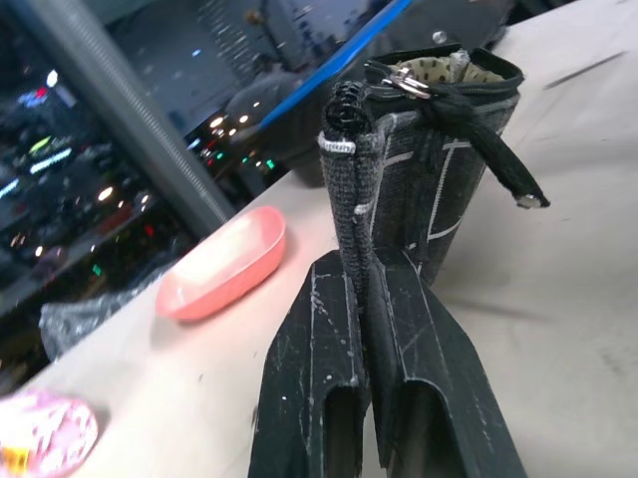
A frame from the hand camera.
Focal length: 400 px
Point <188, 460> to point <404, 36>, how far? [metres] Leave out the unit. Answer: 0.417
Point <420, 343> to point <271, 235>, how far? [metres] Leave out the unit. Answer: 0.376
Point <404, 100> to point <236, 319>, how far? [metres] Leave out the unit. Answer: 0.283
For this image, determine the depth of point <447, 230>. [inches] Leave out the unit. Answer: 5.0
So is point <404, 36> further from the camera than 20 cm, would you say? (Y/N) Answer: Y
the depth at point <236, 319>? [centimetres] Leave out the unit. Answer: 34.1
